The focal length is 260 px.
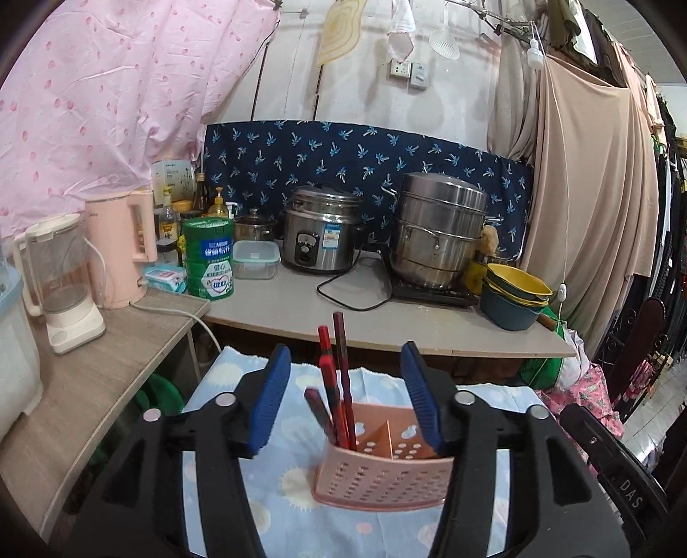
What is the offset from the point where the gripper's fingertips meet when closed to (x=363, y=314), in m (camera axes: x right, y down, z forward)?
(0.047, 0.054, 0.516)

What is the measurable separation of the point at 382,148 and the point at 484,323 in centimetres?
72.0

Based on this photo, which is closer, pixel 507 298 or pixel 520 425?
pixel 520 425

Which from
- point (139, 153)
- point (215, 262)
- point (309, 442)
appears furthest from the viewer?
point (139, 153)

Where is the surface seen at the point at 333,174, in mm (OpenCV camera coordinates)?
(-41, -405, 969)

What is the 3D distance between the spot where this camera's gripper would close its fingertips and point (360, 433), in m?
0.176

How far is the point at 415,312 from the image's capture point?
0.695 m

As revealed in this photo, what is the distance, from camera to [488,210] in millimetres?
960

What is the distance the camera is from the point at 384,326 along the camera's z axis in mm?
608

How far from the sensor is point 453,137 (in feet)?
3.252

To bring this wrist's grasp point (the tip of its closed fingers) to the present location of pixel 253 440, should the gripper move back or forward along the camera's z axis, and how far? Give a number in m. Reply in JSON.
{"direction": "back", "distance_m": 0.067}

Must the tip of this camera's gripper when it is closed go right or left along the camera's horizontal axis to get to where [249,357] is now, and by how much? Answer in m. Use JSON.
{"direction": "left", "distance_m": 0.179}

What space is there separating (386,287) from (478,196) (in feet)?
1.297

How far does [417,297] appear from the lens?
0.741m

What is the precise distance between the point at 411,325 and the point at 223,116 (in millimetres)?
1166

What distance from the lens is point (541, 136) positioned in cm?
75.1

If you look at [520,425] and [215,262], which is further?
[215,262]

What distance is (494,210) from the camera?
0.943 metres

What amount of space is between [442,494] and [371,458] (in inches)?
6.22

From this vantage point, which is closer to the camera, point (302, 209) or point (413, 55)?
point (302, 209)

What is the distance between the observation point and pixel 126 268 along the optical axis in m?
0.419

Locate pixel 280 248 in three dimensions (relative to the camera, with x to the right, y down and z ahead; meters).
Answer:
(-0.238, -0.111, 0.963)

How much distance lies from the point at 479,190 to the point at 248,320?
2.275 ft

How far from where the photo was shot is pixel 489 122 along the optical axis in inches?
37.23

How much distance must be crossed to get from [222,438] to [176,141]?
107.8 cm

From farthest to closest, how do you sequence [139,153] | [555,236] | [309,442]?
[555,236] → [139,153] → [309,442]

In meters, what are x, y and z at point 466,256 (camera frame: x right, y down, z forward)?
(0.362, -0.067, 0.726)
